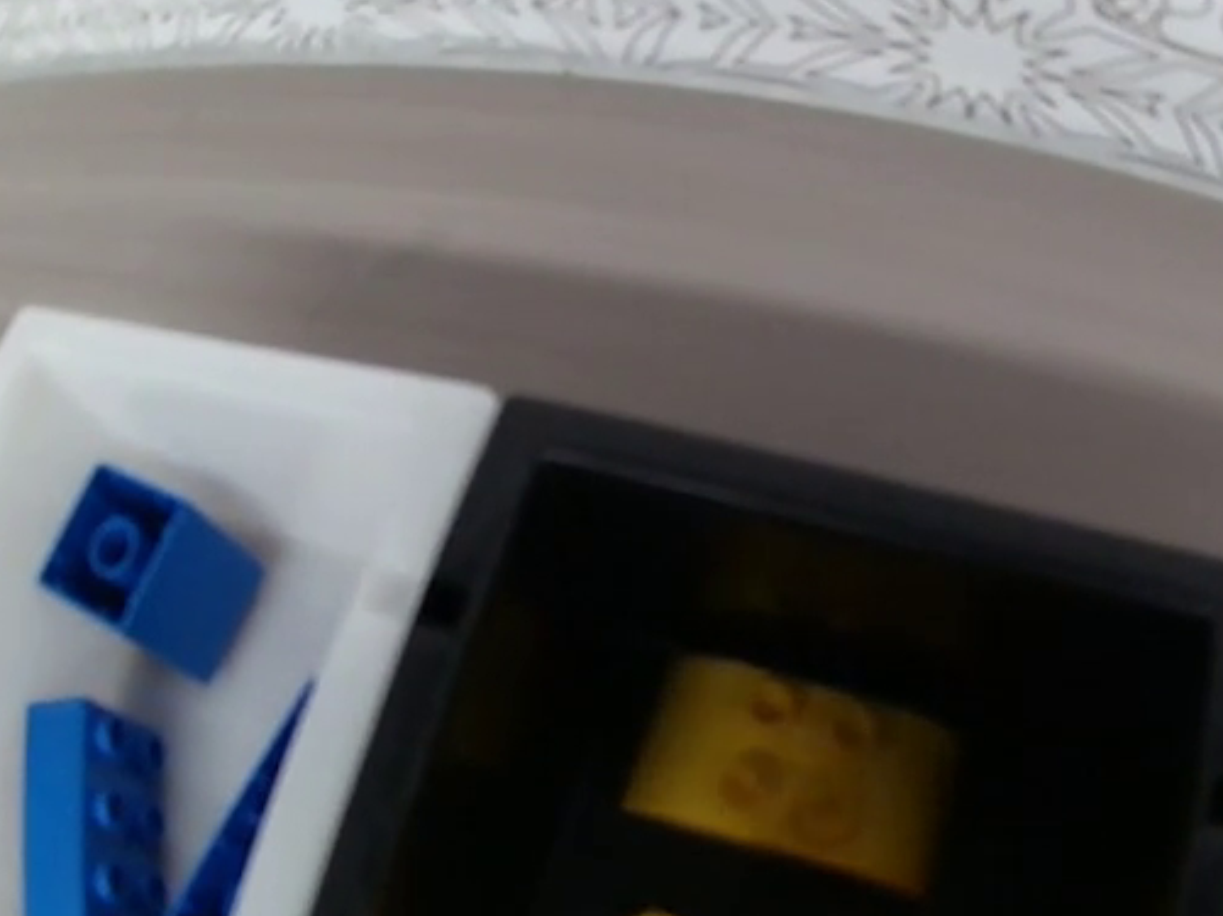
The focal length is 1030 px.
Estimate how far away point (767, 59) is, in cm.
30.7
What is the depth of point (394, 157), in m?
0.29
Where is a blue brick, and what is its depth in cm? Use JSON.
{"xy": [137, 555], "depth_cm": 19.4}
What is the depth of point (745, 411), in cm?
24.0
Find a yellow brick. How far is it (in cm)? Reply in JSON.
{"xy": [767, 760], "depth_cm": 18.3}
